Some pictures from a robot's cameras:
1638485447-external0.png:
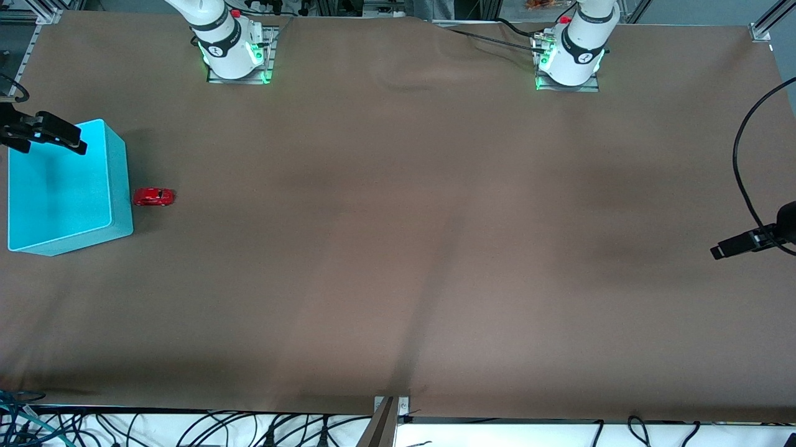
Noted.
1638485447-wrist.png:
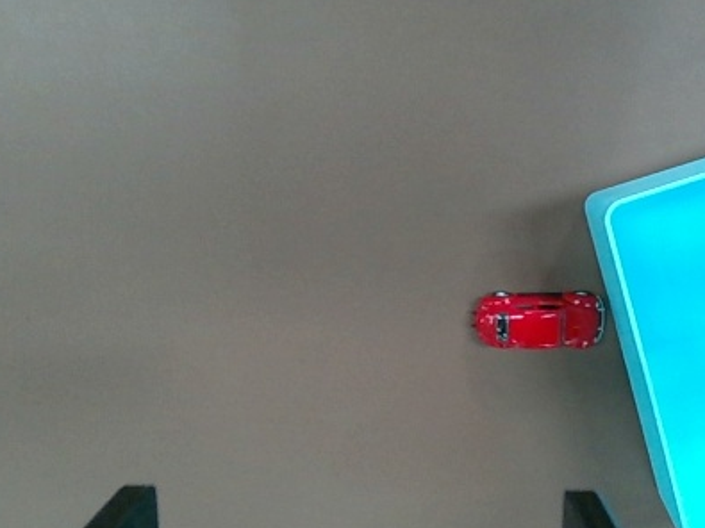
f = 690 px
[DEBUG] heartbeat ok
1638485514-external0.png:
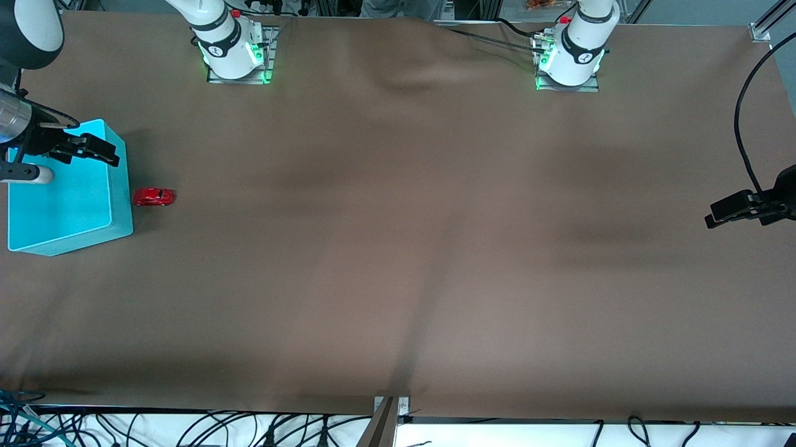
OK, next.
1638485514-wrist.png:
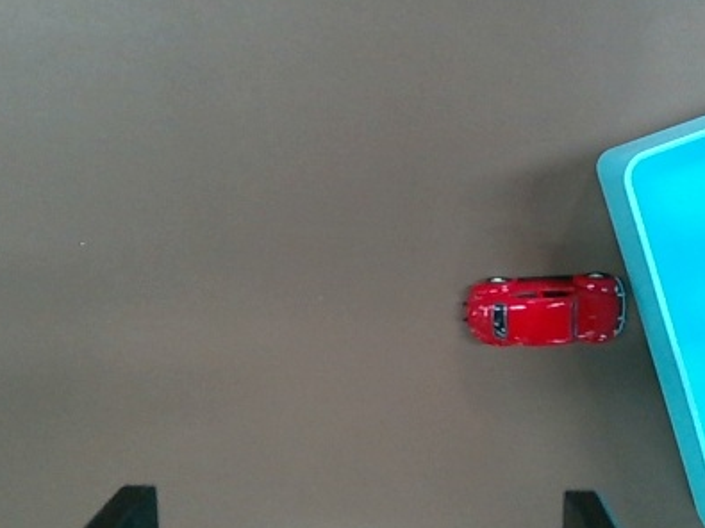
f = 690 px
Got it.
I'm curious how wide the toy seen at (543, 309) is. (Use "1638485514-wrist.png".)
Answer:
4.7 cm or so.
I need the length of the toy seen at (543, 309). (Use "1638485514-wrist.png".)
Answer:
I make the toy seen at (543, 309) about 10.9 cm.
